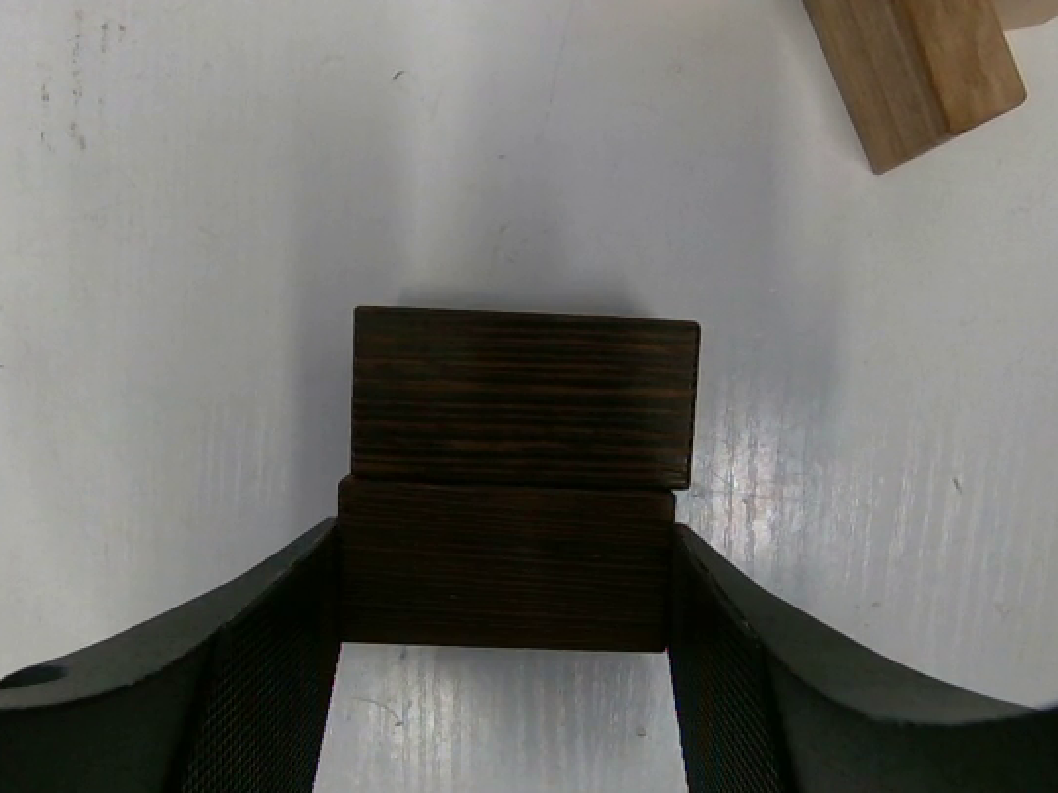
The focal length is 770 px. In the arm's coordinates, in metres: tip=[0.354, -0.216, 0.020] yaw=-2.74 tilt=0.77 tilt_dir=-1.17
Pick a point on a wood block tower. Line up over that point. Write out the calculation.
Wood block tower: pixel (525, 397)
Going straight down, the gripper lands at: (506, 539)
Error right in the image: about 0.003 m
Error up in the image: about 0.028 m
Image right, in the arm's axes = (cos(yaw), sin(yaw)) = (cos(-2.74), sin(-2.74)) = (-0.920, -0.391)
Image up, in the arm's axes = (-sin(yaw), cos(yaw)) = (0.391, -0.920)
Move = error right * image right + error up * image up = 0.003 * (-0.920, -0.391) + 0.028 * (0.391, -0.920) = (0.008, -0.027) m
New position = tip + move = (0.354, -0.216) + (0.008, -0.027) = (0.362, -0.243) m
Length of the move = sqrt(0.008^2 + (-0.027)^2) = 0.028 m
Lined up to begin with (within 0.02 m)? 0.028 >= 0.02, so no
